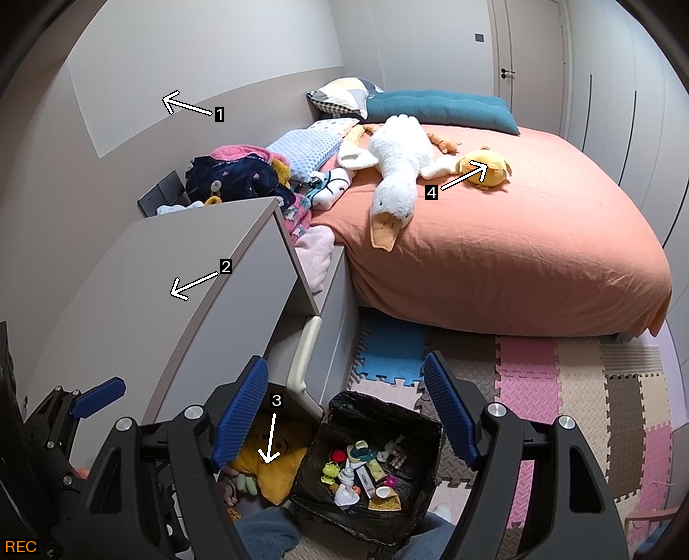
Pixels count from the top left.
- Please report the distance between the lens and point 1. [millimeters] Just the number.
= 508
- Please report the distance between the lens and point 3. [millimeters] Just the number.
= 685
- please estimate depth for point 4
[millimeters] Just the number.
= 805
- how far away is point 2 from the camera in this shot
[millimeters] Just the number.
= 291
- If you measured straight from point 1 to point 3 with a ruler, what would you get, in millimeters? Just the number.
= 1194
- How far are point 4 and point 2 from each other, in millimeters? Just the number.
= 1013
